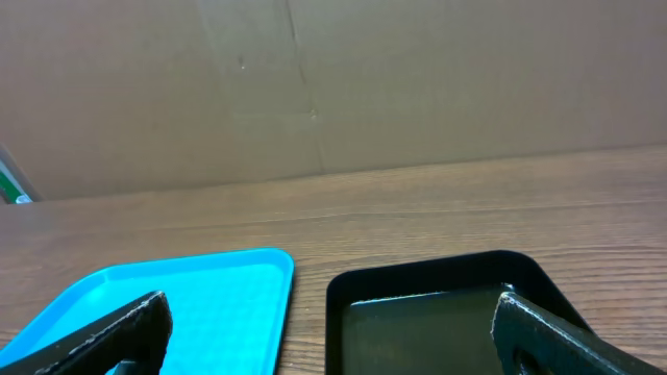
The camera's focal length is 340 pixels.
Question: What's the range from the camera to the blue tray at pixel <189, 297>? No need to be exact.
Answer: 39 centimeters

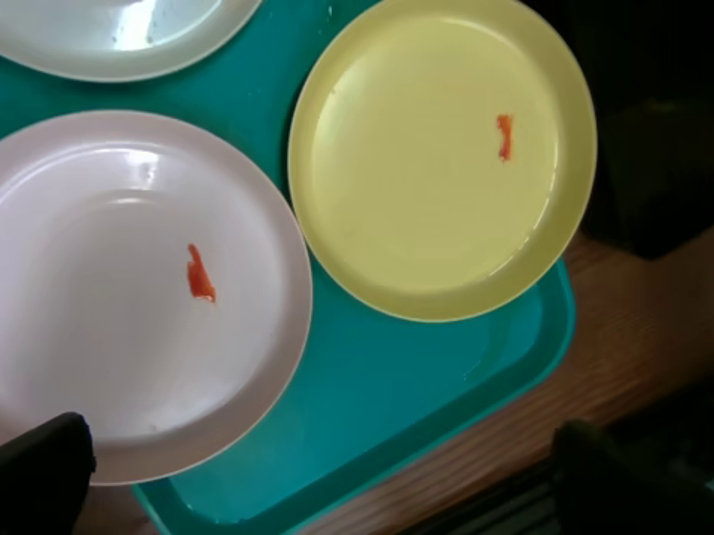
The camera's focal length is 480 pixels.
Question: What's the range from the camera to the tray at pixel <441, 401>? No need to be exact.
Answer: 33 centimeters

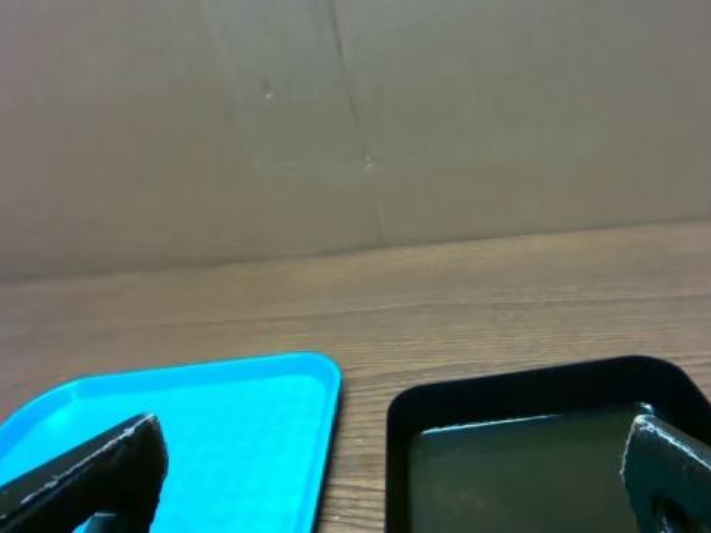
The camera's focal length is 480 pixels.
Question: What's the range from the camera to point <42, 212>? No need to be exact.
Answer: 78 centimeters

